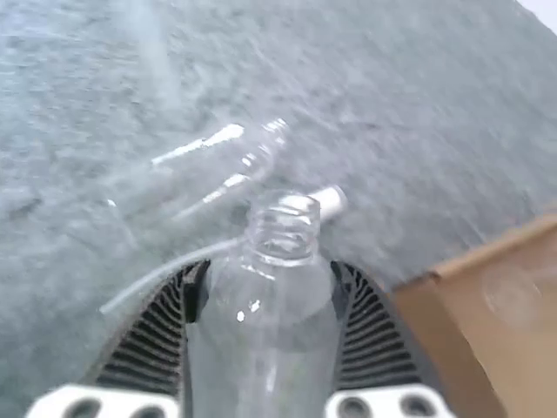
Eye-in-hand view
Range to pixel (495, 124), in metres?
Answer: 0.31 metres
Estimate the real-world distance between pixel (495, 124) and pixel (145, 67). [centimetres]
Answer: 27 centimetres
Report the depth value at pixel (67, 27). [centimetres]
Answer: 30 centimetres
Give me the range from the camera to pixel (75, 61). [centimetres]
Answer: 29 centimetres
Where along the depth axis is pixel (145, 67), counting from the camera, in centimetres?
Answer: 29 centimetres
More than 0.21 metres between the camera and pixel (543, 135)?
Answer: Yes
